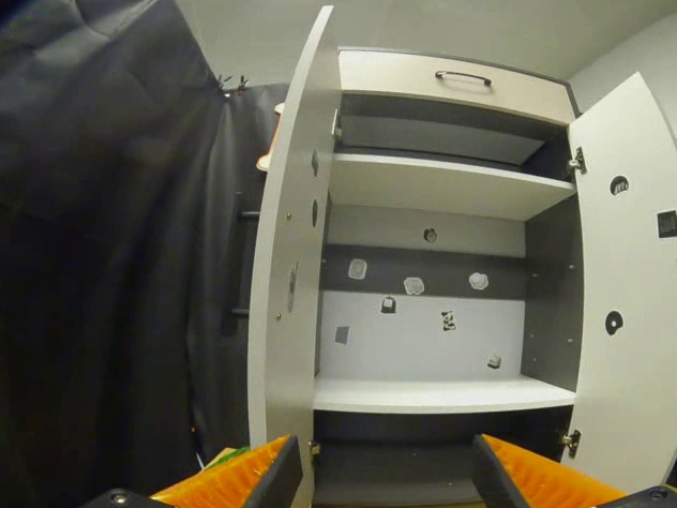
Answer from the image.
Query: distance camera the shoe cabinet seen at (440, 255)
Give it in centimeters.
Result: About 76 centimeters.
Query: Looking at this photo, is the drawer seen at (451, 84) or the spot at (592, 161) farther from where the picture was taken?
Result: The drawer seen at (451, 84).
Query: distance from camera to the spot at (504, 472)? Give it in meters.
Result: About 0.09 meters.
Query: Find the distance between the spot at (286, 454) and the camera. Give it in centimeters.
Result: About 12 centimeters.
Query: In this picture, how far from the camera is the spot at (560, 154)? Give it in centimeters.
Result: About 56 centimeters.
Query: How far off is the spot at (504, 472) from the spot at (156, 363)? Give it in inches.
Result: About 34 inches.
